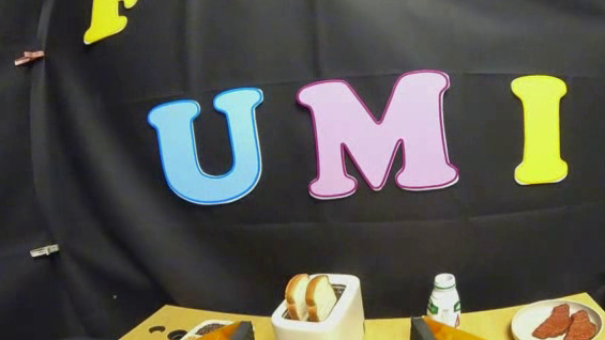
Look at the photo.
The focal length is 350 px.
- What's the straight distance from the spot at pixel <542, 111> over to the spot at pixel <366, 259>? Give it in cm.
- Close to 63.5 cm.
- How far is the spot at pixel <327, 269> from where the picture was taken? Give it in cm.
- About 84.8 cm from the camera.
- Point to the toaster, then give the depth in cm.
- <316, 336>, 51.1 cm
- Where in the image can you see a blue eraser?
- I don't see a blue eraser.
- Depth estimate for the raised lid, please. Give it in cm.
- I can't see the raised lid here.
